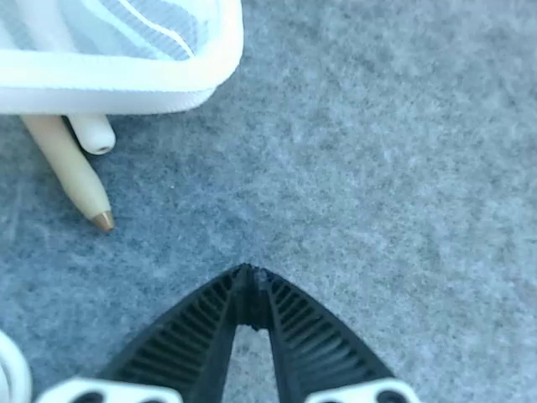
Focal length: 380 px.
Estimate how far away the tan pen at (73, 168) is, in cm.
11.9
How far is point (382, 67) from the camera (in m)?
0.15
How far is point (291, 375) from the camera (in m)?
0.08
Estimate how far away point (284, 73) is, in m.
0.14
